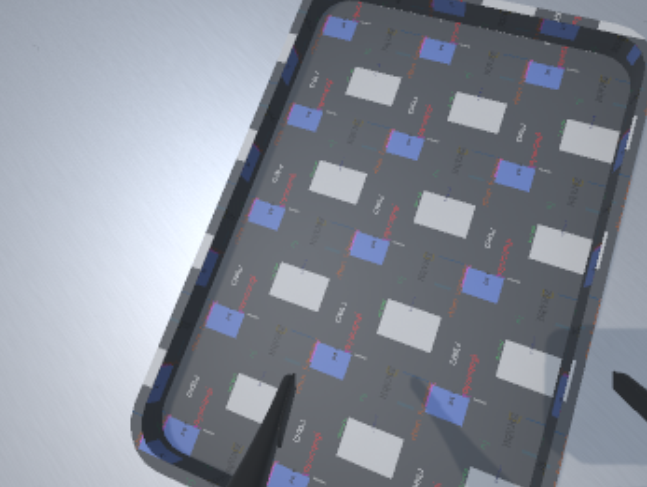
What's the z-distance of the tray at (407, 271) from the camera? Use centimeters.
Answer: 23.5 centimeters.
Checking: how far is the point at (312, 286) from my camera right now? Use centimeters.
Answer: 24.2 centimeters.
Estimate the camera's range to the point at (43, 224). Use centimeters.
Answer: 27.8 centimeters.
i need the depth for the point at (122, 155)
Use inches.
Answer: 10.9 inches.
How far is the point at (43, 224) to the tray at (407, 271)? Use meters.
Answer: 0.184 meters.
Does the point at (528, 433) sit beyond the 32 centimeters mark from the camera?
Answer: No.
